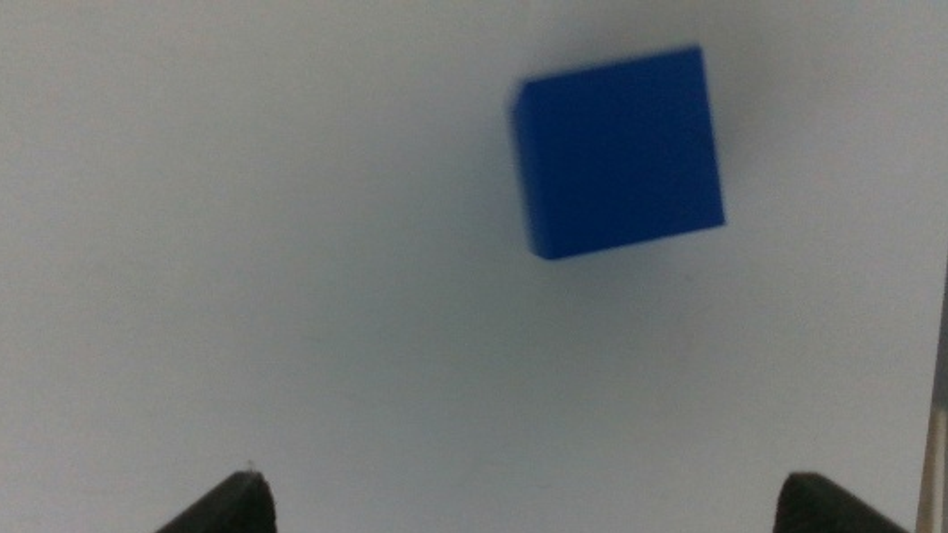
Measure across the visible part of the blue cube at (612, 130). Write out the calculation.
Actual size ≈ 4.4 cm
Edge pixels: (600, 69), (635, 243)
Size in the image = √((635 - 600)² + (243 - 69)²) = 177 px
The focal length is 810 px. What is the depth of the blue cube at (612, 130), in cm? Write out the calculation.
Distance = focal length × actual size / size in the image = 810 × 4.4 / 177 = 20.1 cm
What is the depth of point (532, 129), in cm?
20.1
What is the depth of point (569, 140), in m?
0.20
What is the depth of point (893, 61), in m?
0.26
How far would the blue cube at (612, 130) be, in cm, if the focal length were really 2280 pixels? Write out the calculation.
Distance = focal length × actual size / size in the image = 2280 × 4.4 / 177 = 56.7 cm
